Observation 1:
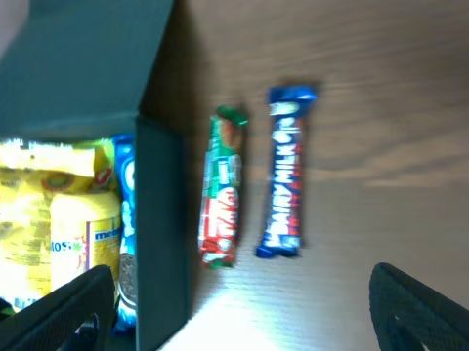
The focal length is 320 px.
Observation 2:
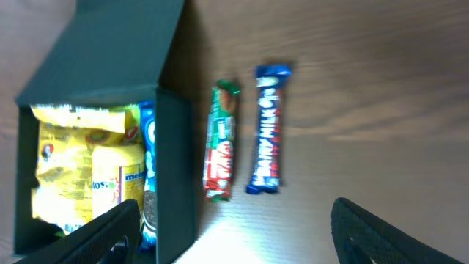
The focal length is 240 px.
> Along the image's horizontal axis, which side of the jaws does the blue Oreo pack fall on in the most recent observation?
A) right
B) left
B
